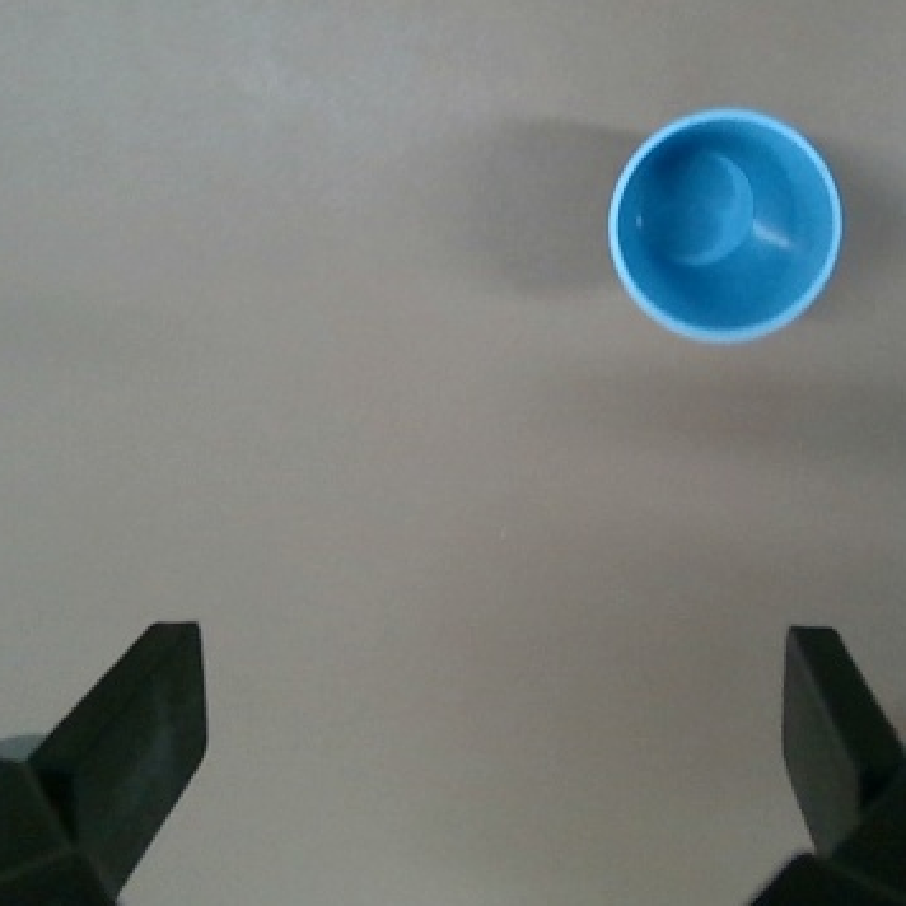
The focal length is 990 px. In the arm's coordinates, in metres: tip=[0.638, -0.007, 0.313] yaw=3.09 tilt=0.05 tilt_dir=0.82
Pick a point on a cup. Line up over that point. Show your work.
Cup: pixel (726, 209)
Where the gripper would land: (556, 358)
Error right in the image ≈ 0.080 m
Error up in the image ≈ 0.069 m
Image right, in the arm's axes = (cos(yaw), sin(yaw)) = (cos(3.09), sin(3.09)) = (-0.999, 0.052)
Image up, in the arm's axes = (-sin(yaw), cos(yaw)) = (-0.052, -0.999)
Move = error right · image right + error up · image up = 0.080 · (-0.999, 0.052) + 0.069 · (-0.052, -0.999) = (-0.084, -0.065) m
Target = tip + move = (0.638, -0.007) + (-0.084, -0.065) = (0.554, -0.072) m
Distance to move = √((-0.084)² + (-0.065)²) = 0.106 m
Lined up to begin with (within 0.02 m)? 0.106 ≥ 0.02, so no
